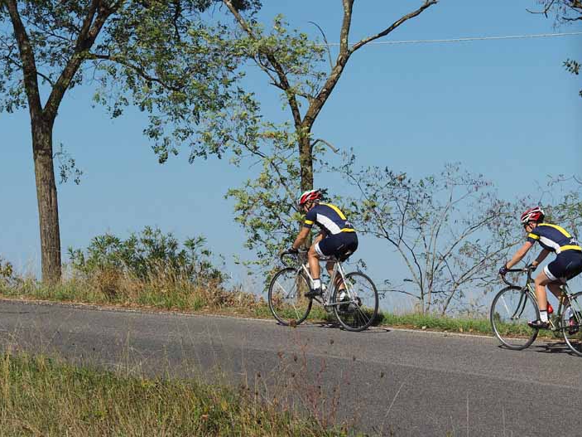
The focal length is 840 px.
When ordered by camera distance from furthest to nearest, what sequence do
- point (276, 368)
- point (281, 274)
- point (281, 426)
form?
point (281, 274)
point (276, 368)
point (281, 426)

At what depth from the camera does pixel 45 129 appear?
2274 cm

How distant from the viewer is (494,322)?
12.7 m

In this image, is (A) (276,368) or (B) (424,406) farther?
(A) (276,368)

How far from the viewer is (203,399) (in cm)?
750

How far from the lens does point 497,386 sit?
9131 millimetres

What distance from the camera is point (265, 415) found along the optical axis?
6951 mm

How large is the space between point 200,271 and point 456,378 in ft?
30.2

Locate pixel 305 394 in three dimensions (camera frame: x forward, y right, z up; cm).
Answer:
(812, 14, -169)

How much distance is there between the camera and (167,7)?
901 inches

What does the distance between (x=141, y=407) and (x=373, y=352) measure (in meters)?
4.55

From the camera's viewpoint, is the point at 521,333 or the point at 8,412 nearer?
the point at 8,412

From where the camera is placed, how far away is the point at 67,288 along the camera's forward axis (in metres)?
18.7

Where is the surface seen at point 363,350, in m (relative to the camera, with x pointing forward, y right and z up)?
(11.38, 0.97, -1.78)

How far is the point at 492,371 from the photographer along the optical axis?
397 inches

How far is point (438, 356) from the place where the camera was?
1105 centimetres

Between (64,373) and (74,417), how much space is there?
1652 mm

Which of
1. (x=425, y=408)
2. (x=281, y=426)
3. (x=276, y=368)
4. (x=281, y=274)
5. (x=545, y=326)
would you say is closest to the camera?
(x=281, y=426)

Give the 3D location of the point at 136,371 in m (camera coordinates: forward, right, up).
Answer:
(9.09, -1.67, -1.66)

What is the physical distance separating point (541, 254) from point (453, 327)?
7.98ft

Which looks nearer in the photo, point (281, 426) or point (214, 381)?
point (281, 426)

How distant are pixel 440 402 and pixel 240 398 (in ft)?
6.83

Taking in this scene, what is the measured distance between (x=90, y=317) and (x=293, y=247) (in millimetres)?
3890
